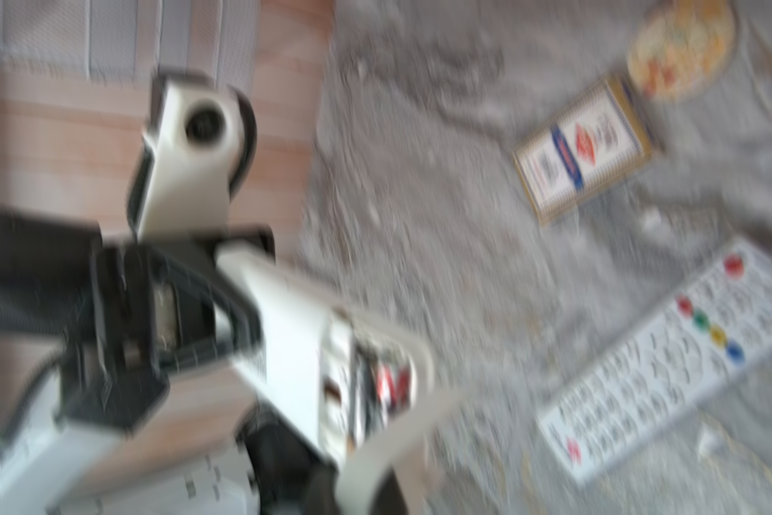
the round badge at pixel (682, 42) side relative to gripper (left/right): right
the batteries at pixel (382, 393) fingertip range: 0.03 m
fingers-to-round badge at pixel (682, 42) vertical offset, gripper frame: 0.07 m up
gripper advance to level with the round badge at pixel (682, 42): 0.23 m
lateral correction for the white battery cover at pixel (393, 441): right
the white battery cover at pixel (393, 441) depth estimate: 0.09 m
